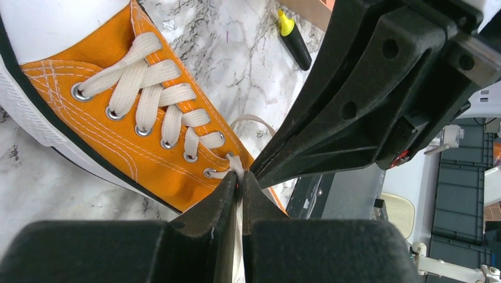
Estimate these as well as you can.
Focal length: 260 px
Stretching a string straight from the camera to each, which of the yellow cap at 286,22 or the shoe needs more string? the yellow cap
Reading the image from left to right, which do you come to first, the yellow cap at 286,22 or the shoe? the shoe
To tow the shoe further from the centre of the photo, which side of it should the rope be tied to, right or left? left
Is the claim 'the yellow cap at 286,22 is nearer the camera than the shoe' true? no
